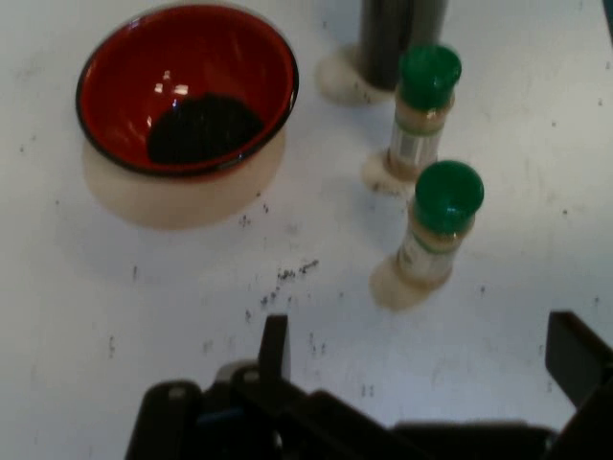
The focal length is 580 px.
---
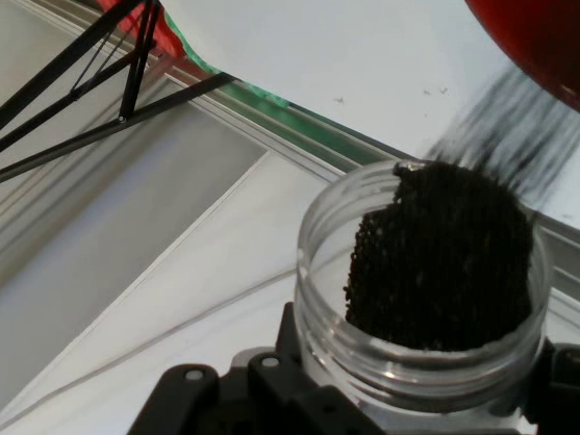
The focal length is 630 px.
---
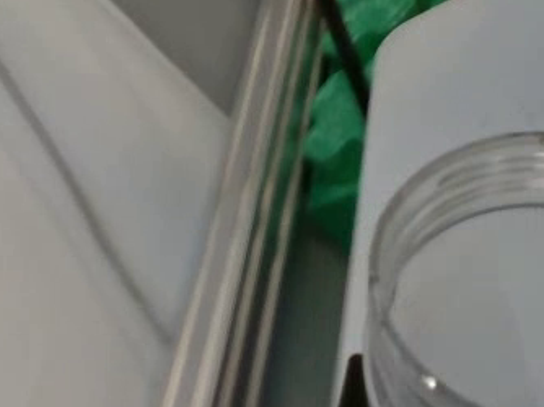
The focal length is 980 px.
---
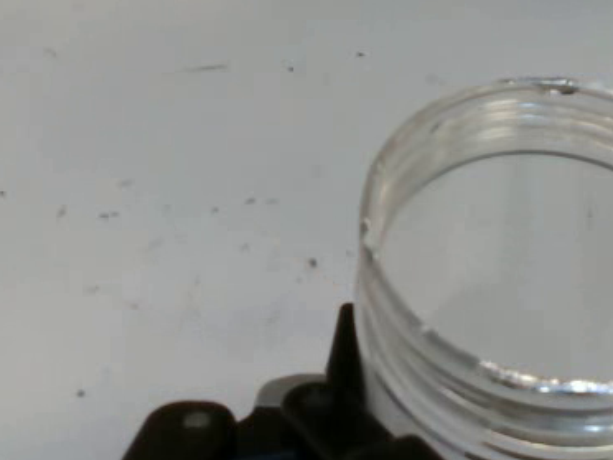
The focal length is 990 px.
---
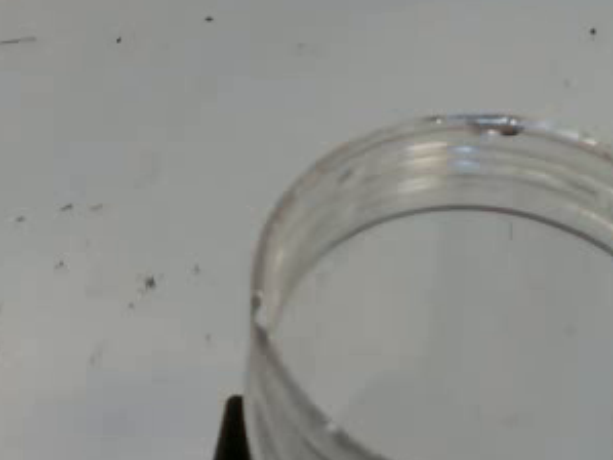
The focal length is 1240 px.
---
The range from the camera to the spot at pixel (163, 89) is 20.1 inches.
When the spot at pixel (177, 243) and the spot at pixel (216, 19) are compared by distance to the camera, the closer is the spot at pixel (177, 243).
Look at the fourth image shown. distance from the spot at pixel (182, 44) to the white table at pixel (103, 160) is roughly 4.1 inches
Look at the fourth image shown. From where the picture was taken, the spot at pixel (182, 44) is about 23.6 inches away.
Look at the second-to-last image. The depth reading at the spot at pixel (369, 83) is 21.6 inches.
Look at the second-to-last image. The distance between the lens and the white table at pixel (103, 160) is 21.1 inches.
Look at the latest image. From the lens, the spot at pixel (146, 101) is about 19.9 inches away.
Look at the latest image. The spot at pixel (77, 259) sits 17.4 inches from the camera.
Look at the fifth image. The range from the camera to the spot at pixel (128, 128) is 19.4 inches.
